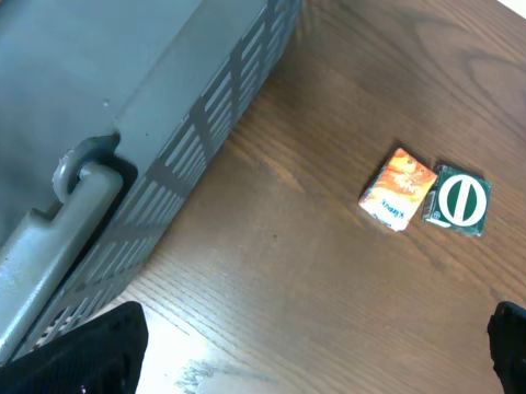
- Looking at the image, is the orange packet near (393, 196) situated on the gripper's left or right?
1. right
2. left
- 1
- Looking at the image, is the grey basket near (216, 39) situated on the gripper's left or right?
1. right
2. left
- 2
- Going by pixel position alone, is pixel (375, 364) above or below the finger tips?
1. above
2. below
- 2
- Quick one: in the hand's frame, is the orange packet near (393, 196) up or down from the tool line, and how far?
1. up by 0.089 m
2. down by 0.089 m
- 2
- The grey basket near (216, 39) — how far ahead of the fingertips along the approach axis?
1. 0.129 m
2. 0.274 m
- 1
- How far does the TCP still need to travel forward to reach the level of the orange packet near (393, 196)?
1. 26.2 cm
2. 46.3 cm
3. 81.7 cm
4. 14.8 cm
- 1
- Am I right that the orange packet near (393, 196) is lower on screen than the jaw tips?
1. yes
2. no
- 2
